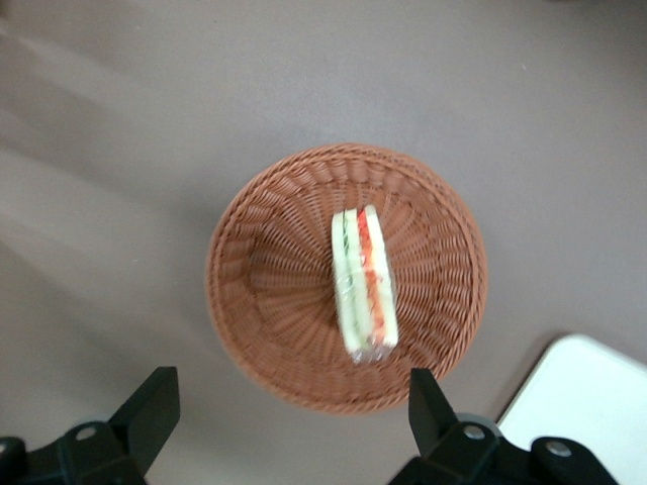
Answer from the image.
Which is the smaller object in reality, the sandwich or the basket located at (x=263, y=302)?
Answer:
sandwich
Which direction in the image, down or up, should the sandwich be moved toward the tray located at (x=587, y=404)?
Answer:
down
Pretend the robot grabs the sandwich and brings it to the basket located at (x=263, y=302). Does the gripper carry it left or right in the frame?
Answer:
left
